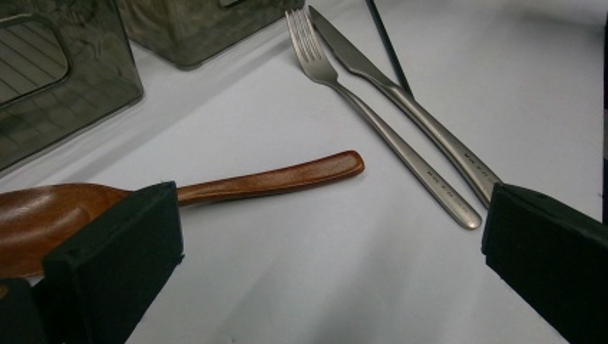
Could you work out the distance between the wooden spoon seen at (274, 178) and the knife seen at (422, 121)?
[1] 10.9 centimetres
[2] 21.7 centimetres
=> [1] 10.9 centimetres
How far into the scene is the knife seen at (422, 121), counting from the camera?
[1] 96.0 centimetres
[2] 44.3 centimetres
[3] 207.8 centimetres
[4] 20.5 centimetres
=> [4] 20.5 centimetres
How far is the steel fork seen at (373, 116) from me, looking through this camera?
[1] 7.7 centimetres
[2] 12.4 centimetres
[3] 20.1 centimetres
=> [3] 20.1 centimetres
How far off is the point at (273, 257) from the steel fork seen at (373, 116)?
[1] 22.3 centimetres
[2] 11.2 centimetres
[3] 44.6 centimetres
=> [2] 11.2 centimetres
Given the wooden spoon seen at (274, 178) and the point at (360, 288), return the one closer to the camera.
[1] the wooden spoon seen at (274, 178)
[2] the point at (360, 288)
=> [2] the point at (360, 288)
